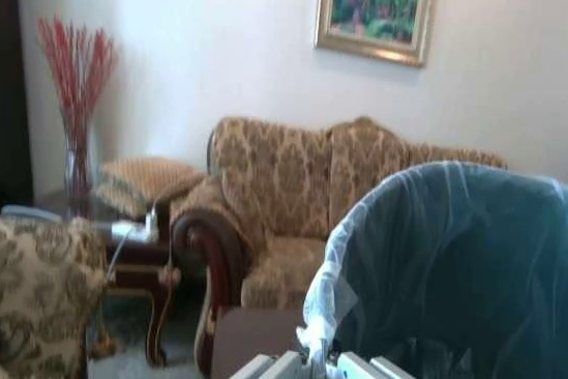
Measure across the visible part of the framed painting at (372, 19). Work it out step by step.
Actual size ≈ 80.1 cm
Edge pixels: (318, 15), (429, 25)
Size in the image = √((429 - 318)² + (25 - 15)²) = 111 px
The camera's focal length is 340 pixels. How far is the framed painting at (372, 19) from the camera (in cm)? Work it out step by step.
Distance = focal length × actual size / size in the image = 340 × 80.1 / 111 = 245.4 cm
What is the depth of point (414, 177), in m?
0.27
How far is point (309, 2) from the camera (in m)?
2.25
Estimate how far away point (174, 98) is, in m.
2.22
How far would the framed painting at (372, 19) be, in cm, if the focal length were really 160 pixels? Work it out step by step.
Distance = focal length × actual size / size in the image = 160 × 80.1 / 111 = 115.5 cm
